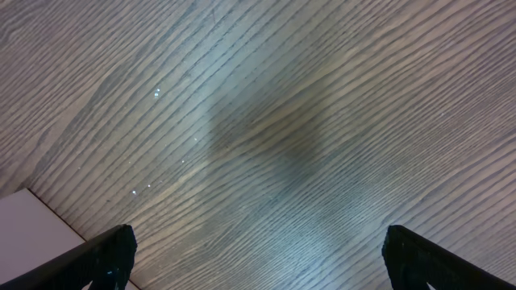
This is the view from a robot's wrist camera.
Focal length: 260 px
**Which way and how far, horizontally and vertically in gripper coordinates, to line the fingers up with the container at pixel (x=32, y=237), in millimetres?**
left: 207 millimetres; down: 107 millimetres

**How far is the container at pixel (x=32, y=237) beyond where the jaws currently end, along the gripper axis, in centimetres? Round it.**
~11 centimetres

